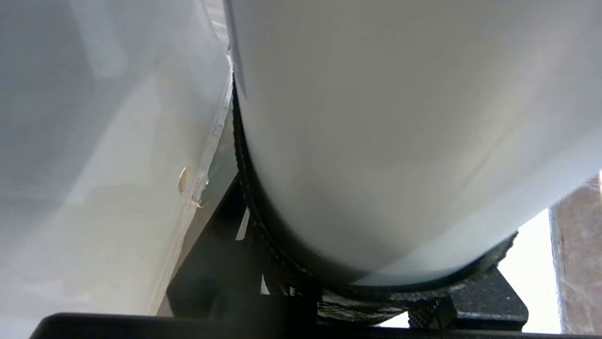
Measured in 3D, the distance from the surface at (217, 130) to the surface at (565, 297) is 12.2 inches.
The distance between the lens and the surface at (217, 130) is 9.3 inches.
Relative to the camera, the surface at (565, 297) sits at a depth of 9.5 inches.
